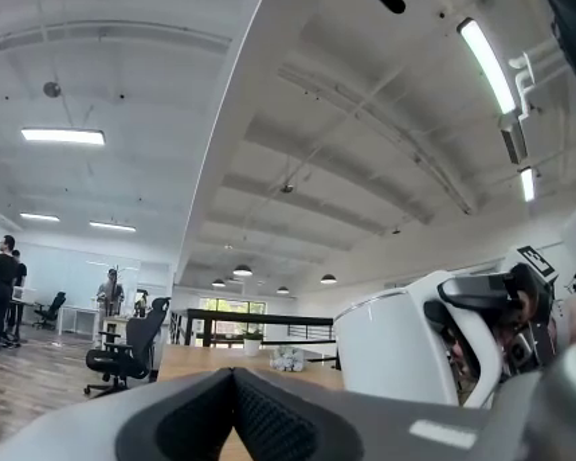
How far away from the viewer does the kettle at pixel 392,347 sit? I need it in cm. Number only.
19
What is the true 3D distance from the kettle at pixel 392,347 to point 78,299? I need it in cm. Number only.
663
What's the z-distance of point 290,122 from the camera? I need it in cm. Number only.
304
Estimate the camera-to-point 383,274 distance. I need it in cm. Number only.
646
